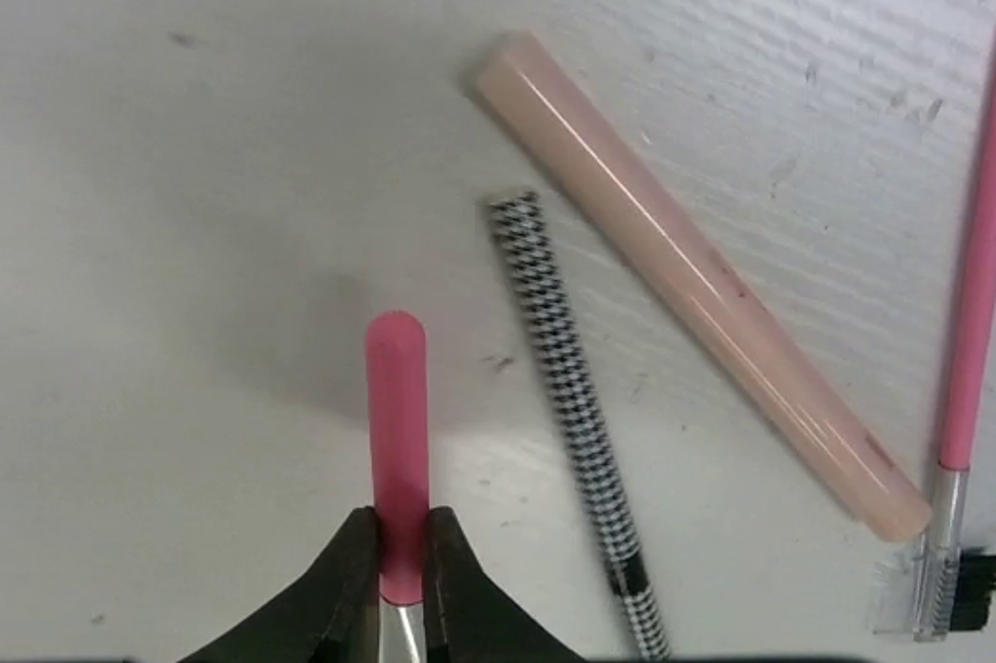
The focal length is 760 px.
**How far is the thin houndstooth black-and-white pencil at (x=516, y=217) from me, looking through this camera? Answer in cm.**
Its depth is about 14.5cm.

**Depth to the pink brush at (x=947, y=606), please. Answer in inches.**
I'd say 6.8in.

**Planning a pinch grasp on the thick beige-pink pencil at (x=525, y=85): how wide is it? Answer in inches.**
My estimate is 0.5in.

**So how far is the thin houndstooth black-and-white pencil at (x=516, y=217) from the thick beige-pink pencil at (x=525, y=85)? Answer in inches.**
~0.9in

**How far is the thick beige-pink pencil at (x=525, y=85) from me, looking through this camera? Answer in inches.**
Its depth is about 5.3in.

